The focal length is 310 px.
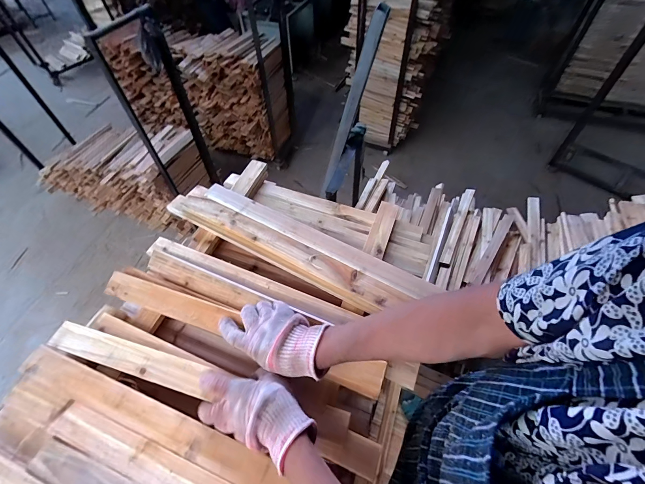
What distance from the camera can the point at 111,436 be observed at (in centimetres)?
41.2

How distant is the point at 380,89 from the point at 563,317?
8.883 feet

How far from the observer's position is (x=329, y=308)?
1.735 ft

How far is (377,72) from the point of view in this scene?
2451 mm

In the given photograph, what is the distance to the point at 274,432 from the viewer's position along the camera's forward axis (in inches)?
14.63

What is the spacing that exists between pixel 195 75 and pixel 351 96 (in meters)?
1.750

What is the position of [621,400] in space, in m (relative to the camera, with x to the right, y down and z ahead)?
(0.185, 0.098, 0.192)

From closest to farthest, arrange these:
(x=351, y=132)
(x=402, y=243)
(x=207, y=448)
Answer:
(x=207, y=448) < (x=402, y=243) < (x=351, y=132)

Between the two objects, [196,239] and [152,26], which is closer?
[196,239]

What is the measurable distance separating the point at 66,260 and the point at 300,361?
2634 mm

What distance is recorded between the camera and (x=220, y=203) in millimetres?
646

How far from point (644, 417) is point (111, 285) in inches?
26.04

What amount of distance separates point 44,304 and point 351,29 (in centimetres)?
294.6

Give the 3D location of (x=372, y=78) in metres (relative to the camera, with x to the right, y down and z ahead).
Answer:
(0.409, -1.325, 2.505)

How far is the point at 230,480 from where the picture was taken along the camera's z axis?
38.5cm

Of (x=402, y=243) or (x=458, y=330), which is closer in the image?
(x=458, y=330)

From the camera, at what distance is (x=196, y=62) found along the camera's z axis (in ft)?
7.162

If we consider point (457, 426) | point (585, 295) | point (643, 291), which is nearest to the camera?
point (643, 291)

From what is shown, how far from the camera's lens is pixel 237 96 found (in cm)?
236.9

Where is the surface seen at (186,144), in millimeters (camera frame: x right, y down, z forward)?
(-908, -654, 2066)

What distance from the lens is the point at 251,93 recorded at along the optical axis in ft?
7.540

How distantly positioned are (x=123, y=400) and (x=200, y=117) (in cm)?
256.9
